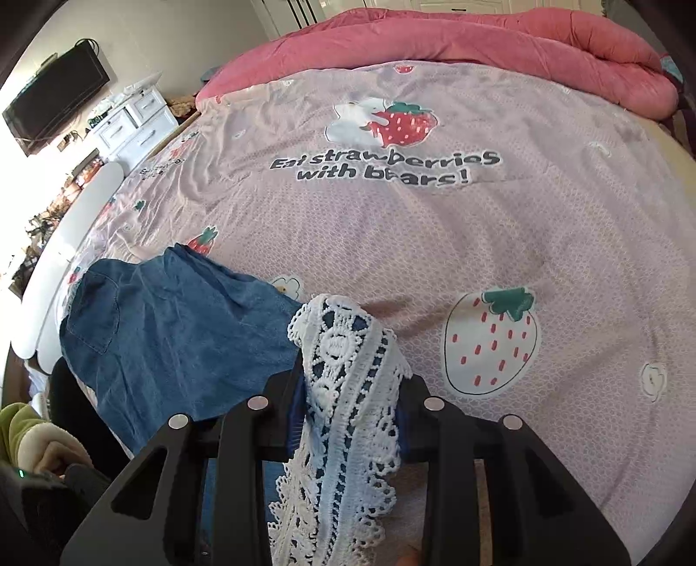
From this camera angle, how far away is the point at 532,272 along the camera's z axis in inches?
5.67

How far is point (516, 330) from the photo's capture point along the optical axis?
130 millimetres

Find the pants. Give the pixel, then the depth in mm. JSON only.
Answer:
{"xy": [173, 330], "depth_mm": 195}

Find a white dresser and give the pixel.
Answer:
[134, 117]

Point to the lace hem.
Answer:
(348, 392)

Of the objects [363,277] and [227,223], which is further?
[227,223]

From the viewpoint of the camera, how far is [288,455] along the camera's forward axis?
6.2 centimetres

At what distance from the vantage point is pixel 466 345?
0.135 metres

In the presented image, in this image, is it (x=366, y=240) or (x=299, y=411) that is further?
(x=366, y=240)

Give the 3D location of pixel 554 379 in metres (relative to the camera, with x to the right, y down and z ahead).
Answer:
(0.117, 0.051, 0.109)

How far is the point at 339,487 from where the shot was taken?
6.9cm

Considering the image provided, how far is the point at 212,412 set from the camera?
0.148m

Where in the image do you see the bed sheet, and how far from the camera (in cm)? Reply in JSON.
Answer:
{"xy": [435, 243], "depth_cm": 17.9}

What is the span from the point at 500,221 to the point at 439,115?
0.642 ft

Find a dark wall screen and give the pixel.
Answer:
[57, 96]

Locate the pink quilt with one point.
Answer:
(478,44)

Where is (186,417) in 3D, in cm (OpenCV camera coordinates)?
(-4.8, 3.9, 6.3)

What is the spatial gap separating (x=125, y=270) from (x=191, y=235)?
0.371 feet

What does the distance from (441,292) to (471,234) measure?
5.6 cm

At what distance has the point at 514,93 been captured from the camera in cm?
26.2

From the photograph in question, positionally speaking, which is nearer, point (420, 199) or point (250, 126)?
point (420, 199)

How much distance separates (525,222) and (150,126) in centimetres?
196.9

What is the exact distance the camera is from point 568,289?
0.130 meters
